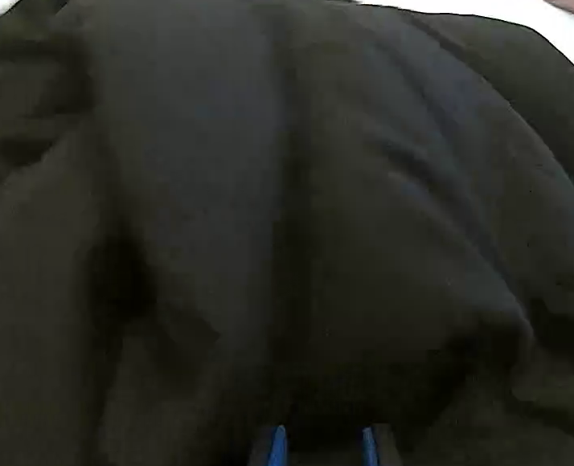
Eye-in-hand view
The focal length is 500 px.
is the point at (x=192, y=378) more distant from the lens than the point at (x=325, y=176)
No.

From the camera, how far is the point at (x=308, y=130)? Tell me briefly.
Estimated at 12.8 cm.

How far is the point at (x=158, y=149) from the point at (x=308, y=130)? Tell me briefly.
3.9 cm

Is the gap between the camera and the point at (x=30, y=437) smaller than 14 cm?
Yes.

How far is the point at (x=231, y=320) from me, looking through this camera? Tell me briefly.
Around 10.4 cm.

